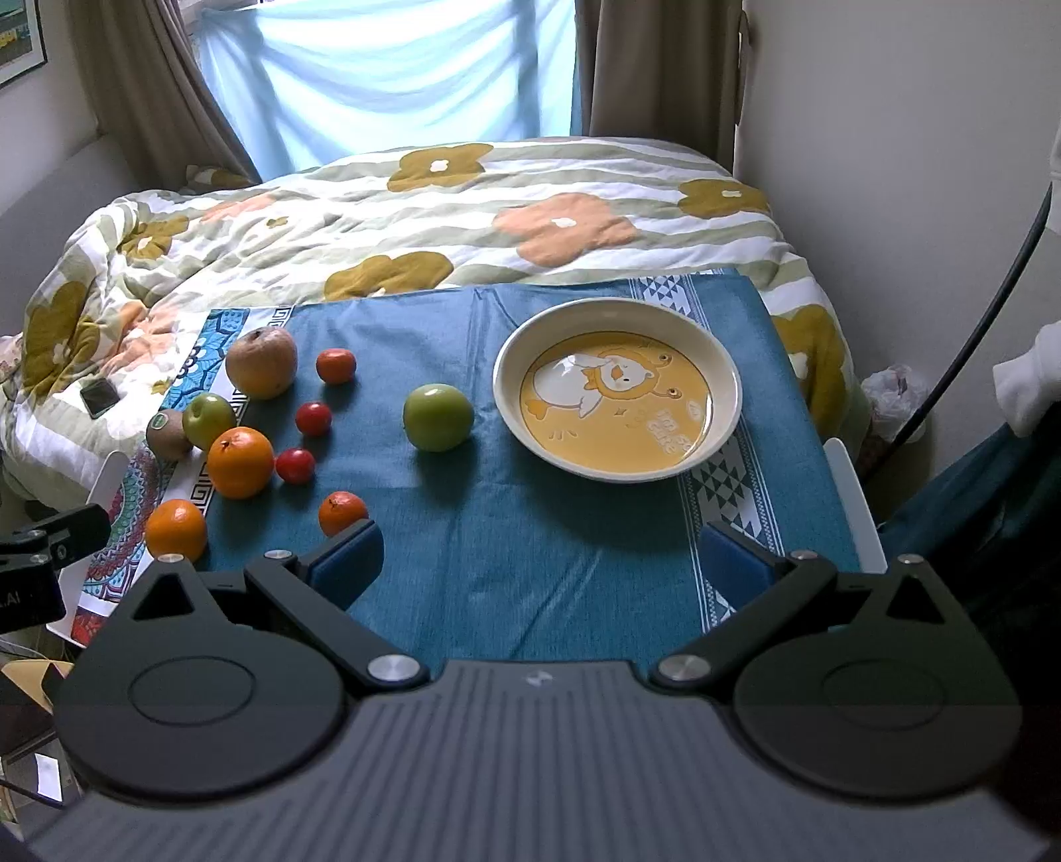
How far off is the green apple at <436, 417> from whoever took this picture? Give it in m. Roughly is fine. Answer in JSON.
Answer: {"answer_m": 0.36}
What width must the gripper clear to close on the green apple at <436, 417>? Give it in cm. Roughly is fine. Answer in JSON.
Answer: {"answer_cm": 5}
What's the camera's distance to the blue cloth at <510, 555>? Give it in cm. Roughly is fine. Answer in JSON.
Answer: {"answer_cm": 33}
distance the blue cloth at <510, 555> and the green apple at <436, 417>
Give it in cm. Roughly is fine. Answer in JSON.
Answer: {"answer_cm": 11}
